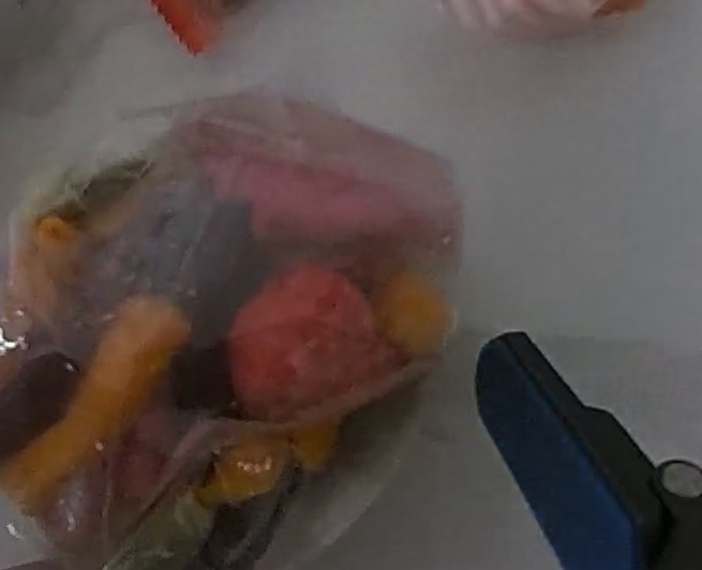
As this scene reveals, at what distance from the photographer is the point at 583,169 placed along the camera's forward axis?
137 mm

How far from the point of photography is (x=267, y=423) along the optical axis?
84 mm

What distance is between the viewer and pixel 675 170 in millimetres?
135

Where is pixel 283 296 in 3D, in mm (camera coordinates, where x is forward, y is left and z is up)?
(81, 8, -1)

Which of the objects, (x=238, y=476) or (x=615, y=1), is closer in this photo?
(x=238, y=476)

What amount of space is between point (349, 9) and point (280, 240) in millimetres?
82

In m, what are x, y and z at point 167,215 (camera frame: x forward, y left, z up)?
(0.085, 0.024, 0.009)

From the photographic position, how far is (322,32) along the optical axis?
0.467 feet

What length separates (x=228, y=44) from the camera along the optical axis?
144 millimetres

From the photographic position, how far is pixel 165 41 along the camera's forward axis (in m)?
0.145

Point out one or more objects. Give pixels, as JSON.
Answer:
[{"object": "clear candy bag", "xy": [207, 374]}]

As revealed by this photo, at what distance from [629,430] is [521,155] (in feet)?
0.213

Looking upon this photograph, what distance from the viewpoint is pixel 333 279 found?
82 mm

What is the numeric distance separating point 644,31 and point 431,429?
0.100 metres

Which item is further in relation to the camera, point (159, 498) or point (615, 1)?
point (615, 1)

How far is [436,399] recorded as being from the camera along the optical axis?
13.9cm

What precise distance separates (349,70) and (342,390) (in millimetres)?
83

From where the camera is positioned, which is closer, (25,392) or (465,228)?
(25,392)
